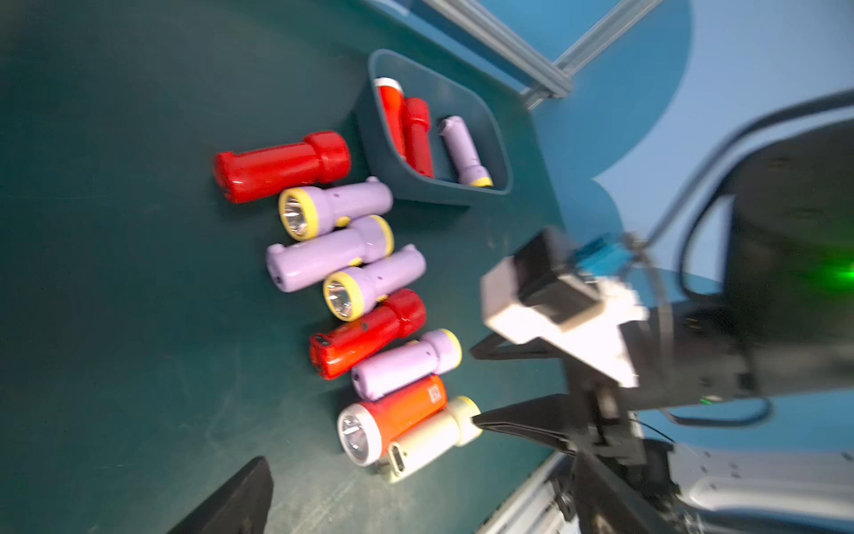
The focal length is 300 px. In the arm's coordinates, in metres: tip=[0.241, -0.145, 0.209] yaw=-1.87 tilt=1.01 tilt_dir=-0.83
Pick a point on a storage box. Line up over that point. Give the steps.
Storage box: pixel (393, 180)
Going straight down, the gripper lands at: (268, 419)
Offset right in the picture ~ 0.093 m
Offset up in the picture ~ 0.245 m
Picture right, in the arm's axes = (cos(yaw), sin(yaw)) = (cos(-1.87), sin(-1.87)) = (-0.295, -0.956)
Picture up, in the arm's axes = (-sin(yaw), cos(yaw)) = (0.956, -0.295)
Move = offset right * picture right + offset up * picture up = 0.093 * (-0.295, -0.956) + 0.245 * (0.956, -0.295) = (0.207, -0.161) m
New position = tip + move = (0.241, -0.145) + (0.207, -0.161) = (0.448, -0.306) m
Length of the move = sqrt(0.207**2 + (-0.161)**2) = 0.262 m
Lined up before moving (within 0.02 m)? 0.262 >= 0.02, so no
